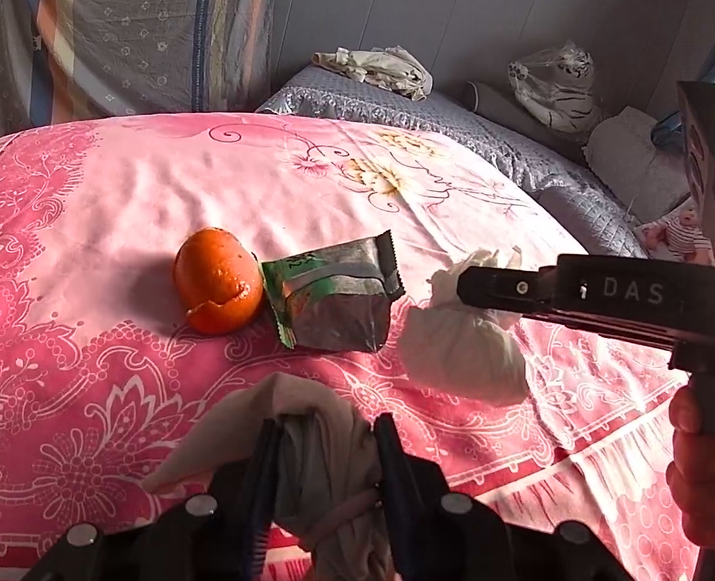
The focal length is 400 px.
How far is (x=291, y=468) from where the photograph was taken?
0.099 m

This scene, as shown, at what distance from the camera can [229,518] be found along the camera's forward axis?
0.220ft

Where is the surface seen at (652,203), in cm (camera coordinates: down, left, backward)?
(-41.2, -128.1, -135.6)

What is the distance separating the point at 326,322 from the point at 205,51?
1.680 meters

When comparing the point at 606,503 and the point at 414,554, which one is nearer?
the point at 414,554

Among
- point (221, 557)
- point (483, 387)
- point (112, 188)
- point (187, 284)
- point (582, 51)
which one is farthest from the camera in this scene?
point (582, 51)

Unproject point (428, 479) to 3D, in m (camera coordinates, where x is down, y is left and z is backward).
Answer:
(0.042, -0.017, -0.083)

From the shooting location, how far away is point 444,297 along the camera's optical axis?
7.47 inches

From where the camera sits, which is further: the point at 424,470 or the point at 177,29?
the point at 177,29

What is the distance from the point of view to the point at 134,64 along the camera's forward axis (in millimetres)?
1361

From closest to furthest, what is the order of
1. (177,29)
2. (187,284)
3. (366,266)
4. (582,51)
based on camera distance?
(187,284), (366,266), (177,29), (582,51)

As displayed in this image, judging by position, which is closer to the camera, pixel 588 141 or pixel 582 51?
pixel 582 51

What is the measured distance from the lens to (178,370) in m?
0.176

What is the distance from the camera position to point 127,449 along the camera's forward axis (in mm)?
136

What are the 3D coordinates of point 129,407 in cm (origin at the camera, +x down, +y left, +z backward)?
(5.1, 10.2, -15.2)

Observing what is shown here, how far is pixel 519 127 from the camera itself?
5.762ft

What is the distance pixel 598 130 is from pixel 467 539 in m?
2.375

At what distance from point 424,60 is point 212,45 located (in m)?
1.082

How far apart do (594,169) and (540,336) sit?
199.0 cm

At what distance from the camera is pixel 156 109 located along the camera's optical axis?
1512mm

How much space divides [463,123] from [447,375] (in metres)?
1.478

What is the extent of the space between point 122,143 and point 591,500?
48.6 centimetres

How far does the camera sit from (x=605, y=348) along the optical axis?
291mm
